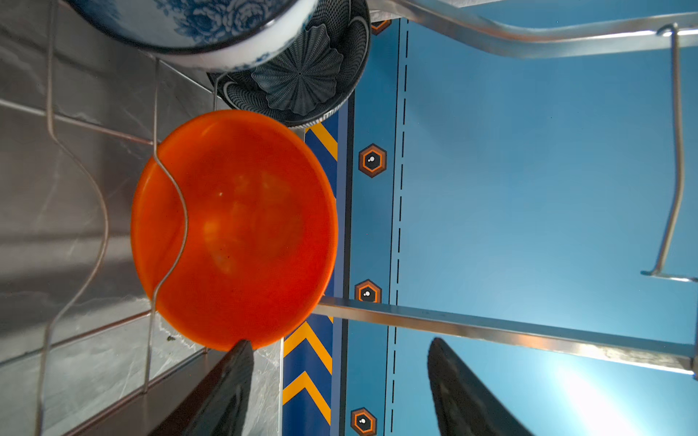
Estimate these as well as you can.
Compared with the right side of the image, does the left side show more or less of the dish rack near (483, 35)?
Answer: Less
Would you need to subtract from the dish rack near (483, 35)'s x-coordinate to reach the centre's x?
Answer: Yes
